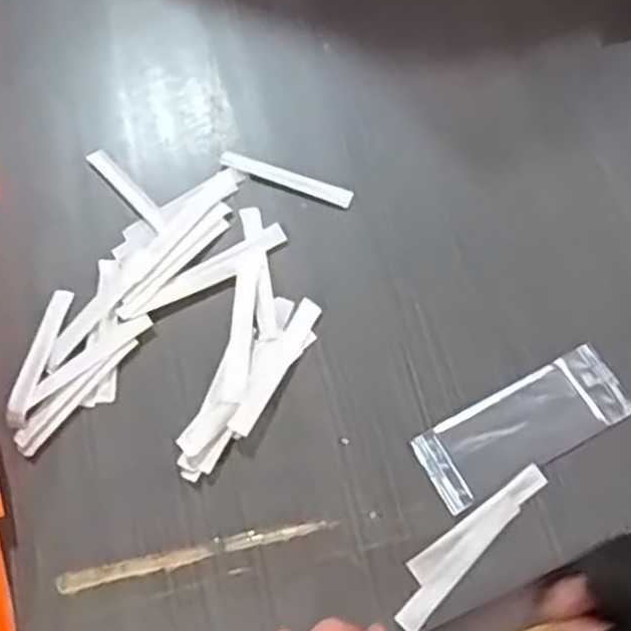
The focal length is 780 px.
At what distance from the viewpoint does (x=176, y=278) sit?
1.597 ft

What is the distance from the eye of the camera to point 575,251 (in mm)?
489

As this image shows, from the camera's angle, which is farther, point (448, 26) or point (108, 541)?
point (448, 26)

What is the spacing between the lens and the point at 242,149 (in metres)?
0.526

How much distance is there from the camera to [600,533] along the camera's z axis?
0.441m

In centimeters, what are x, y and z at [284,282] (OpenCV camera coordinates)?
(-2.0, -2.1, 48.8)

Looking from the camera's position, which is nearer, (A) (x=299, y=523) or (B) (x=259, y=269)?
(A) (x=299, y=523)

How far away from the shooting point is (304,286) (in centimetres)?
48.7

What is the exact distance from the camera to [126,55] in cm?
55.3

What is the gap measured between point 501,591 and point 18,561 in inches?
10.40

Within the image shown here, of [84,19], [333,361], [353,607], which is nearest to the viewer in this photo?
[353,607]

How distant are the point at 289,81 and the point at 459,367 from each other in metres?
0.233

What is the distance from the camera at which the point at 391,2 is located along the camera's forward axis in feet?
1.862

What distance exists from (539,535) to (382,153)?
253mm

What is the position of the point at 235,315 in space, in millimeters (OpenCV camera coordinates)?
(-49, 0, 473)

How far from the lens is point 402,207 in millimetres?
504

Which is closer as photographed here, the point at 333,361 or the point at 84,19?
the point at 333,361

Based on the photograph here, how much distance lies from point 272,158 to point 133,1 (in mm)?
171

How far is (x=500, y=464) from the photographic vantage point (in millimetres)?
452

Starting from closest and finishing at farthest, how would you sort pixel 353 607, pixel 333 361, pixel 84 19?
pixel 353 607
pixel 333 361
pixel 84 19

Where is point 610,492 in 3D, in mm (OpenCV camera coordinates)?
(166, 99, 449)

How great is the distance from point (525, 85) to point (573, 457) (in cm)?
25.4

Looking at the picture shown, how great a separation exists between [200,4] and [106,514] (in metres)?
0.367
